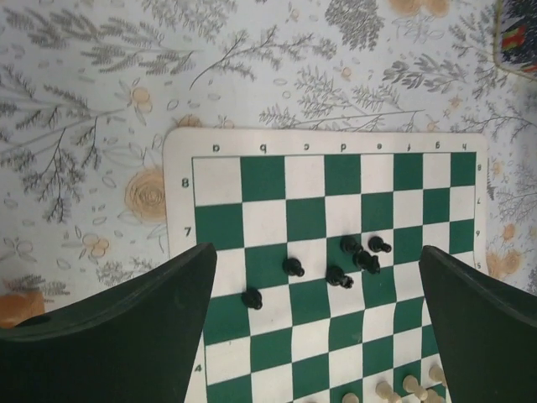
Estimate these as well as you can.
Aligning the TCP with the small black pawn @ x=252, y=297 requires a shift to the left.
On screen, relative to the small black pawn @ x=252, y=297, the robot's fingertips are higher.
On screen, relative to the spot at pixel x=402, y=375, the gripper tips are higher.
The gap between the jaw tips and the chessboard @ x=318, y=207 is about 17.1cm.
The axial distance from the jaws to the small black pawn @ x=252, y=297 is 4.8cm.
